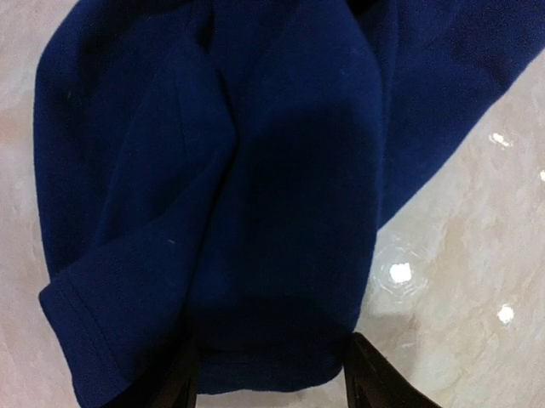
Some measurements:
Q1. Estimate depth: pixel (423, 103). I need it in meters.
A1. 0.098

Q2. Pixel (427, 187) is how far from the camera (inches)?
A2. 4.2

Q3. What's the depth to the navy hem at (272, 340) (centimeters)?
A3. 9.5

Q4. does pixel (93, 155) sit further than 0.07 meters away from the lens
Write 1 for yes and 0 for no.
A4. 1

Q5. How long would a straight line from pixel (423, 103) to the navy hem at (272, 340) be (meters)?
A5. 0.105

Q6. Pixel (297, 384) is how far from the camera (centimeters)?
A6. 10.0

